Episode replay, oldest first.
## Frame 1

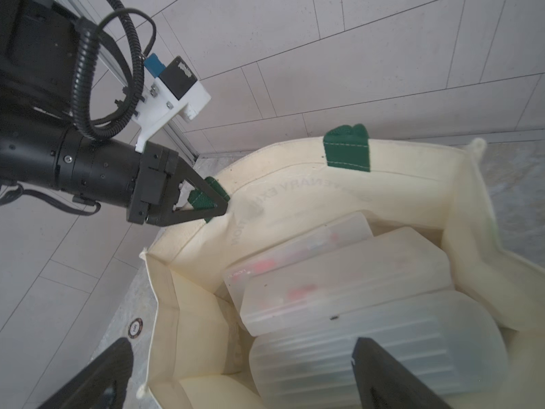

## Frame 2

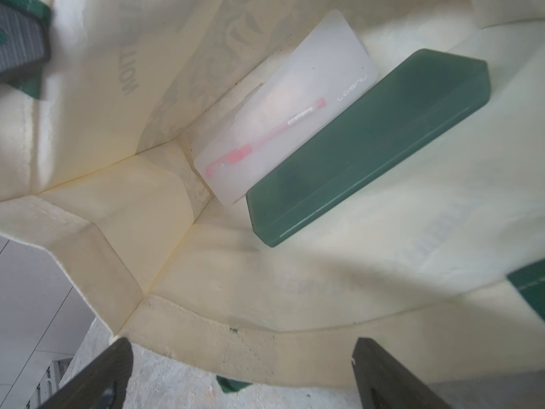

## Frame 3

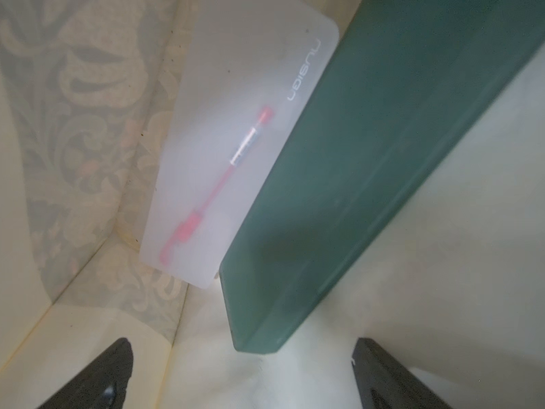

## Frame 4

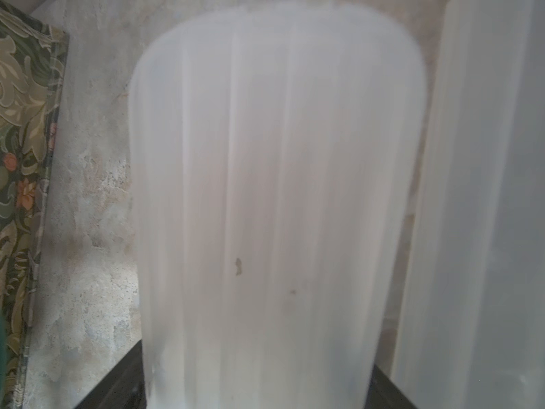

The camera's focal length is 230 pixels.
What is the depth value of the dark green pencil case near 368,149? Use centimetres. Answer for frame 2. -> 18.4
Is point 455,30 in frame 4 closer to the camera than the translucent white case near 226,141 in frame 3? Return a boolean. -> true
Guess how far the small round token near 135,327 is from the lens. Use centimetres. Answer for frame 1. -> 47.8
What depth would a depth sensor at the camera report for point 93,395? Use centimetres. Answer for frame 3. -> 6.0
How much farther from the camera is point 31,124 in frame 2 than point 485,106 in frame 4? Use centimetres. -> 2.1
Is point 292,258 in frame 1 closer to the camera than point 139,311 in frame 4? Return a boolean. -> false
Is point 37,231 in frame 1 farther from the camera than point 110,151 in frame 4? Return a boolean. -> true
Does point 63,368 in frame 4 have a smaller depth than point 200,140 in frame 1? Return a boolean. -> true
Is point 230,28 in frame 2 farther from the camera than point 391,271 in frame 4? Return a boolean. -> true
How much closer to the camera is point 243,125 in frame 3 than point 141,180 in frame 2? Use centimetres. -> 5.6
